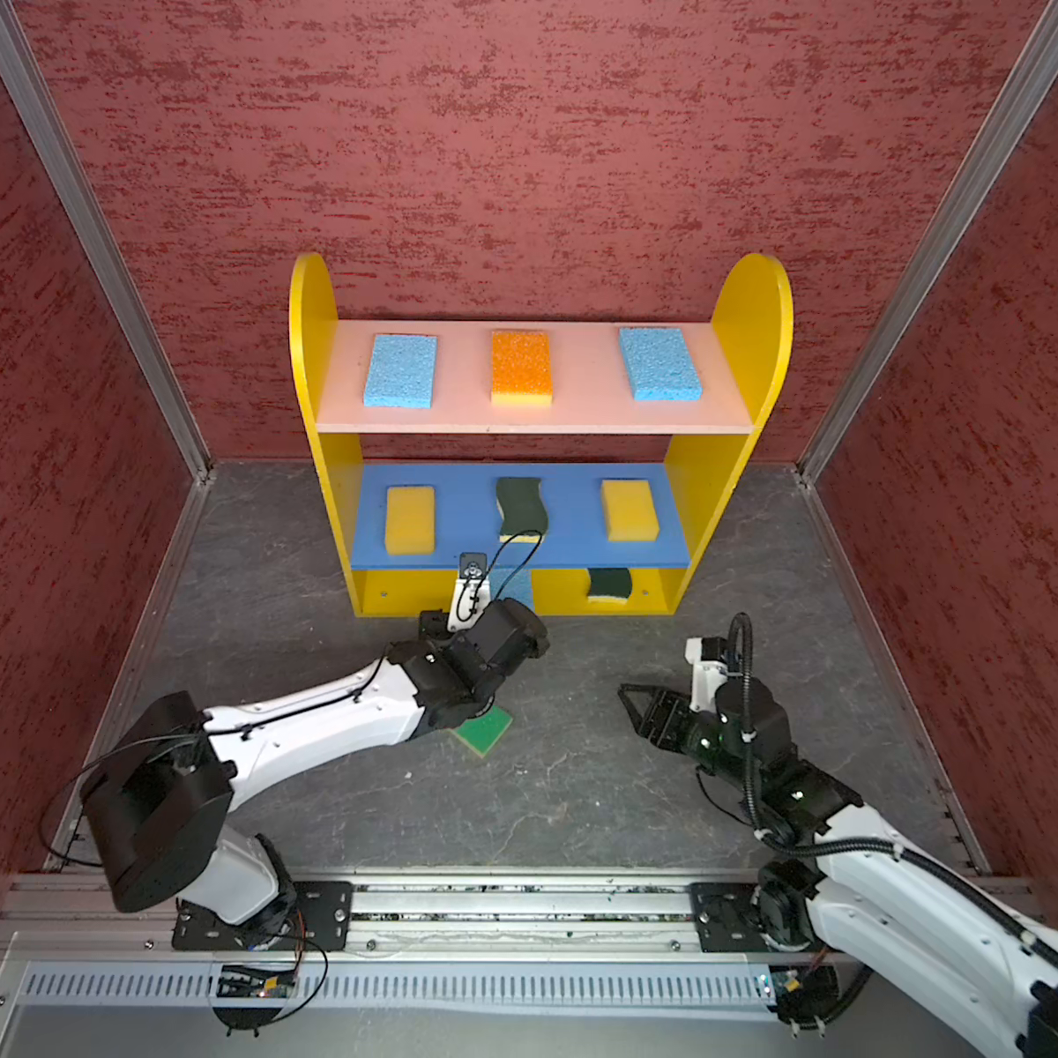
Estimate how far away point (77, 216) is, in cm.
87.9
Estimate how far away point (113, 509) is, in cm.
98.5
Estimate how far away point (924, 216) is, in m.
0.90
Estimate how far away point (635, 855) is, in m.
0.81
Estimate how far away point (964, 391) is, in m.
0.88
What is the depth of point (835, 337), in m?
1.05
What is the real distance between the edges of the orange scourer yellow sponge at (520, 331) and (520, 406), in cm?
11.2
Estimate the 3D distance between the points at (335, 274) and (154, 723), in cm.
73.0
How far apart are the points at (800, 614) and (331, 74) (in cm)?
101.1
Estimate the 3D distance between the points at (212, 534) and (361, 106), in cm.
72.4
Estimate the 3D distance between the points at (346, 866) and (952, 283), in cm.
114.8
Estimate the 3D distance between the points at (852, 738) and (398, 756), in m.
0.64
